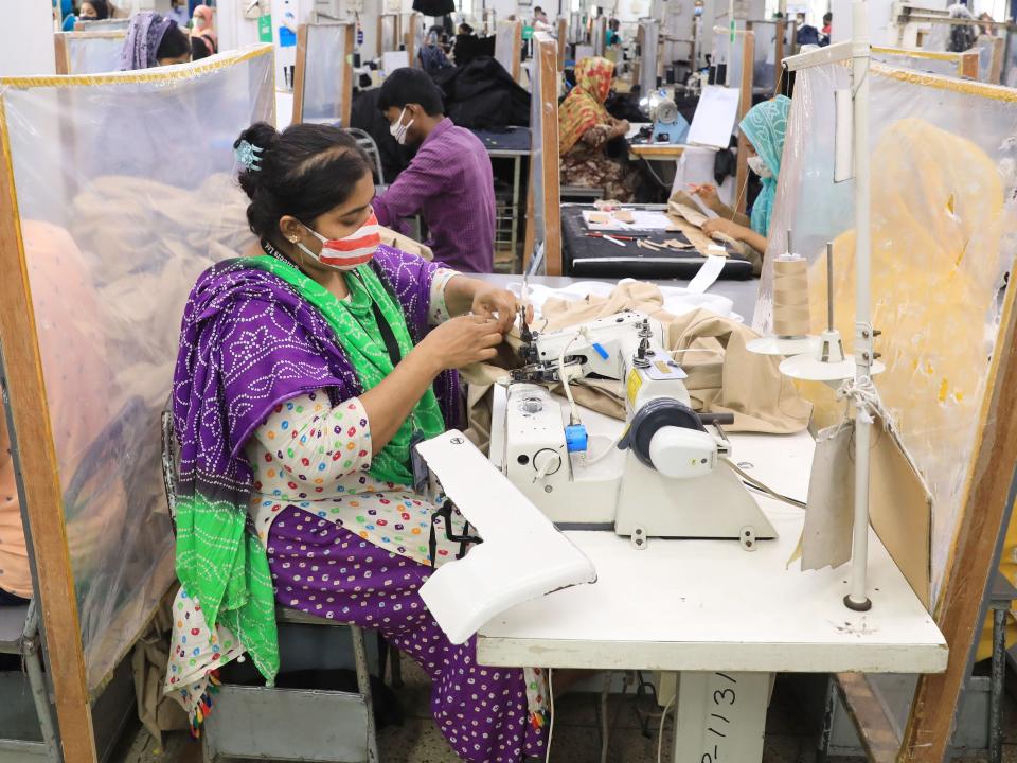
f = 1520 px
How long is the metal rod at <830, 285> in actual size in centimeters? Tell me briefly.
It's 11 cm long.

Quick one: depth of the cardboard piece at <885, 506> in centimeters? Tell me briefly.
It's roughly 195 cm from the lens.

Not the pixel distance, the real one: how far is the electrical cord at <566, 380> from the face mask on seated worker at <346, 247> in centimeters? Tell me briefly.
Roughly 40 cm in a straight line.

